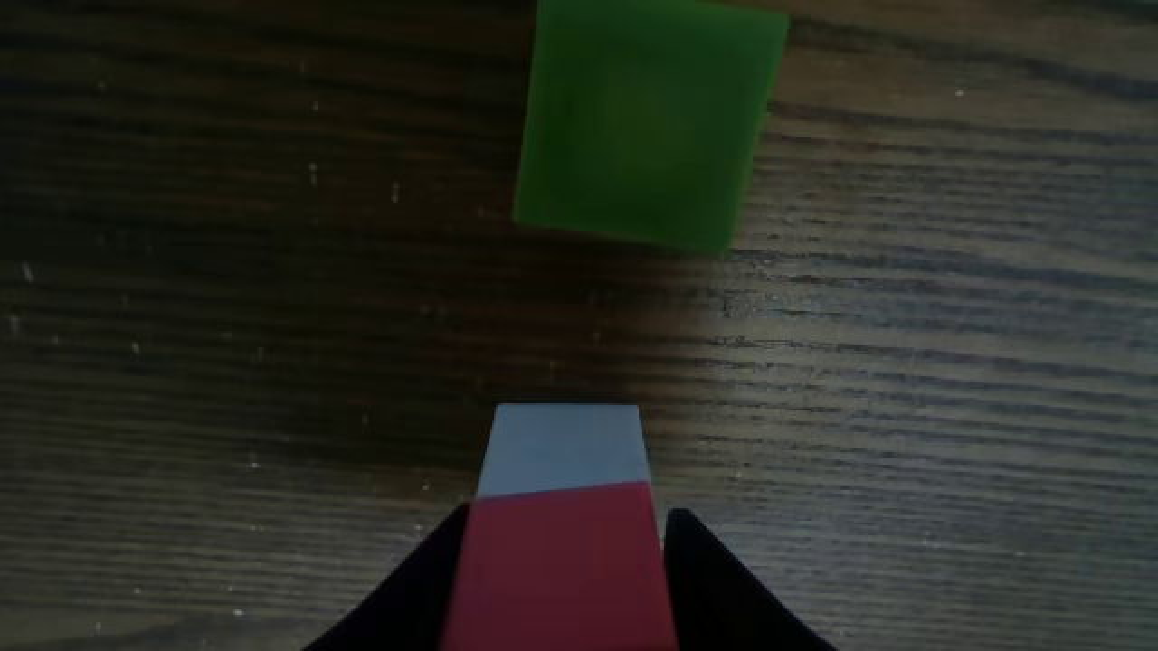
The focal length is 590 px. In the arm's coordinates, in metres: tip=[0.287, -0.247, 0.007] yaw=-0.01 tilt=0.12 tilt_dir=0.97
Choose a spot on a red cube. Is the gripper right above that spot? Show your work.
Red cube: at (556, 579)
Spot straight below the gripper: (567, 479)
Offset right in the picture: about -0.001 m
Offset up in the picture: about 0.017 m, ignoring height (the point only appears below the landing spot because of the viewpoint)
Picture right, in the arm's axes = (cos(yaw), sin(yaw)) = (cos(-0.01), sin(-0.01)) = (1.000, -0.010)
Picture up, in the arm's axes = (-sin(yaw), cos(yaw)) = (0.010, 1.000)
Move = offset right * picture right + offset up * picture up = -0.001 * (1.000, -0.010) + 0.017 * (0.010, 1.000) = (-0.001, 0.017) m
Target = tip + move = (0.287, -0.247) + (-0.001, 0.017) = (0.286, -0.230) m
Distance to move = sqrt((-0.001)^2 + 0.017^2) = 0.017 m
Lined up (within 0.02 m)? 0.017 < 0.02, so yes
